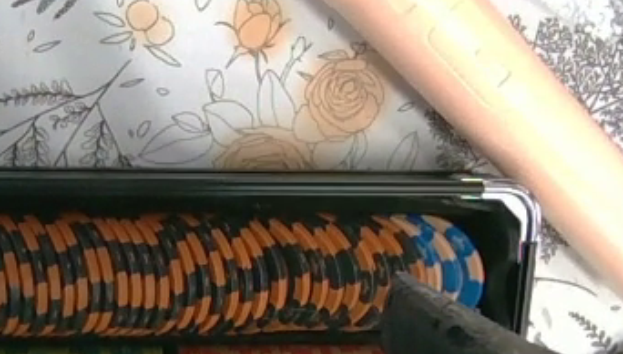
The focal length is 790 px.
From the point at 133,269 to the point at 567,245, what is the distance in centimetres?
16.3

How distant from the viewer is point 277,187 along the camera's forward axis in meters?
0.239

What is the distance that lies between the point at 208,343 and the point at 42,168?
0.259 ft

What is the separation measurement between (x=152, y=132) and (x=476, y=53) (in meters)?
0.106

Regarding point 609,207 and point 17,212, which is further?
point 609,207

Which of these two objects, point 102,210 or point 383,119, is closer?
point 102,210

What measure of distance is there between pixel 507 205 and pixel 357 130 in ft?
0.183

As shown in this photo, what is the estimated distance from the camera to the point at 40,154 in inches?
10.10

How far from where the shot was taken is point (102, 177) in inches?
9.06

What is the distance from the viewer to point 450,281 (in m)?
0.256

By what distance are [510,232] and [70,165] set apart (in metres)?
0.145

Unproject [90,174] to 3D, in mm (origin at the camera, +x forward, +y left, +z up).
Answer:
(235, 69, 1)

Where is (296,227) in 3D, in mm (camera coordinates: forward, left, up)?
(246, 6, -16)

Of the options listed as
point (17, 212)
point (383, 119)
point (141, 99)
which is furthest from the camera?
point (383, 119)

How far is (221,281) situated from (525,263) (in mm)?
95

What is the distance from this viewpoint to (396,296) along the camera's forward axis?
5.70 inches

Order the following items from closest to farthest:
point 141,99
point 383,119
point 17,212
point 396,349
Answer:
1. point 396,349
2. point 17,212
3. point 141,99
4. point 383,119

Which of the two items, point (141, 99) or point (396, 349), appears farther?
point (141, 99)

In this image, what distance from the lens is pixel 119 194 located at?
23.0 cm

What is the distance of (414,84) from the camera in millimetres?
257

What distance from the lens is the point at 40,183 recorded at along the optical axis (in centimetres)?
22.4

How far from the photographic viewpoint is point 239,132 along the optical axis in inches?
10.64

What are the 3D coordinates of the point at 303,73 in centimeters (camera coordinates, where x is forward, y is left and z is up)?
(27.1, 0.4, 3.5)
